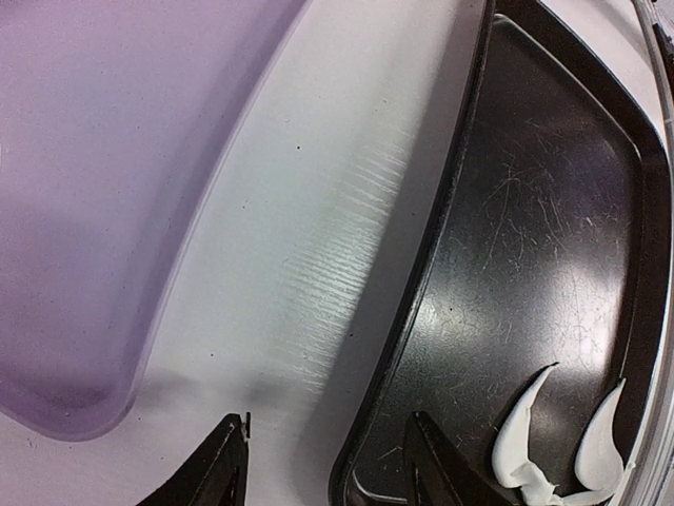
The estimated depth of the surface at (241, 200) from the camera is 0.137m.
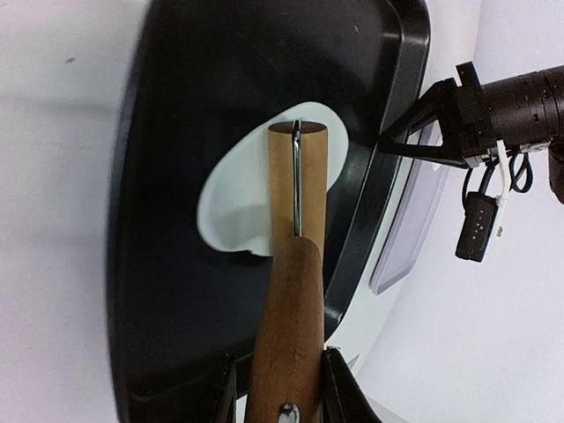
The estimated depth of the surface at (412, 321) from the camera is 0.625m.
